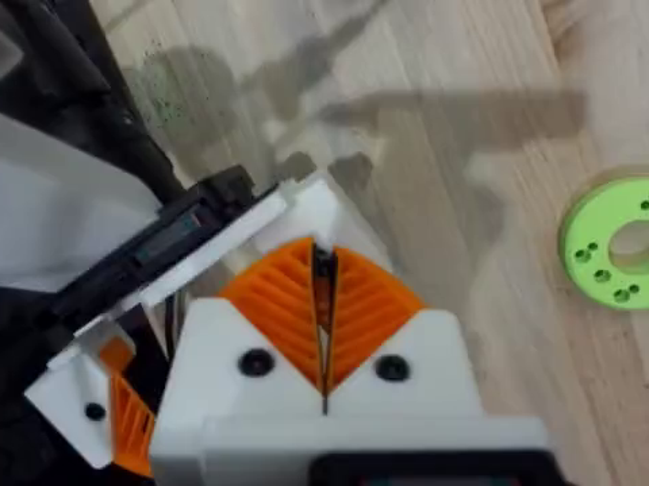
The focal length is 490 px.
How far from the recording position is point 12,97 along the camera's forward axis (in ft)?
0.585

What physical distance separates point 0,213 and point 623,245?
36.3 centimetres

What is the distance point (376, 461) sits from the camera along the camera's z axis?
10.0cm

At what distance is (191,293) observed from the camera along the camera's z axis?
40.8 centimetres

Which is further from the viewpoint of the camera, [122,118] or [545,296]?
[545,296]

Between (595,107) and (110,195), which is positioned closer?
(110,195)

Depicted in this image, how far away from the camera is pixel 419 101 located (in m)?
0.343

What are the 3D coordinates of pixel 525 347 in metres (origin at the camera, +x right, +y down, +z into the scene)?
(0.150, 0.079, 0.377)

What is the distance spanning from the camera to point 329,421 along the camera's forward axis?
11.3 cm

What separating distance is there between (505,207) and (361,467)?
29.0 centimetres

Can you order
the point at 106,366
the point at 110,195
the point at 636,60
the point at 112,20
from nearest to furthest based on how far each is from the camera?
the point at 110,195
the point at 106,366
the point at 636,60
the point at 112,20

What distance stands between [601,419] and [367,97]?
299 mm

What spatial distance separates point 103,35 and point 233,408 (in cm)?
34.1

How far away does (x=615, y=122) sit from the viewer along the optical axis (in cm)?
32.8

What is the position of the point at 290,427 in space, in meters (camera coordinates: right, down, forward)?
(-0.008, 0.041, 0.111)

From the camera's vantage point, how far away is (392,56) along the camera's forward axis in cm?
33.8

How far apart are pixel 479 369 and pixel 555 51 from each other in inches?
9.17

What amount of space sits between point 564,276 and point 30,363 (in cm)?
136.9

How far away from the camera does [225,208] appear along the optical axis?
194mm

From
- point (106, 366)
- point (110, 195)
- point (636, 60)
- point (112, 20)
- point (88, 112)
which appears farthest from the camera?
point (112, 20)

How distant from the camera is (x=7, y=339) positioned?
4.017 feet

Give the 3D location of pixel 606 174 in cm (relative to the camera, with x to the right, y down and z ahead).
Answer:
(19.0, -4.6, 33.8)

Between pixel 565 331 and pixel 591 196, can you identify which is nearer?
pixel 591 196
